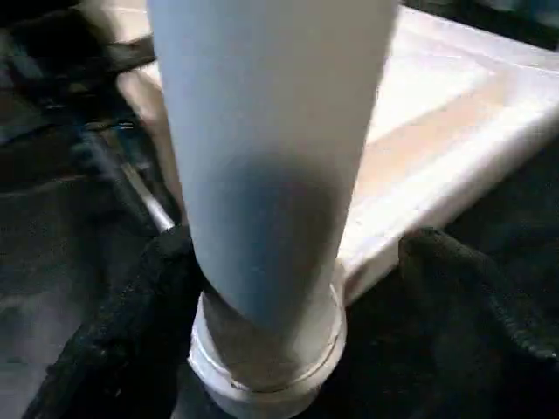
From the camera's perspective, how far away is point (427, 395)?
0.520 ft

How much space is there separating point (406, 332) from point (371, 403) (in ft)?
0.136

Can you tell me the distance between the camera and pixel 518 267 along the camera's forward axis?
0.685 feet

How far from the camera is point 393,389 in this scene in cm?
16.1

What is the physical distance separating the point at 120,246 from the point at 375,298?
152mm

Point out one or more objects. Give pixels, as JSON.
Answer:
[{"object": "leg", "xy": [272, 139]}]

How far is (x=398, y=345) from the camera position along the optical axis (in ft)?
0.573

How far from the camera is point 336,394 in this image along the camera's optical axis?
6.27 inches

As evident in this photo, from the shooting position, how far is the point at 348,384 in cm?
16.2

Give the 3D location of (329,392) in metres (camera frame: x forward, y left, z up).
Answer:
(0.160, -0.024, -0.084)

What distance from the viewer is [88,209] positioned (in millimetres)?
231

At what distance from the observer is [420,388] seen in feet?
0.527

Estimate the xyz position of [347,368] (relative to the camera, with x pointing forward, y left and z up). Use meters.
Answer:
(0.168, -0.033, -0.077)
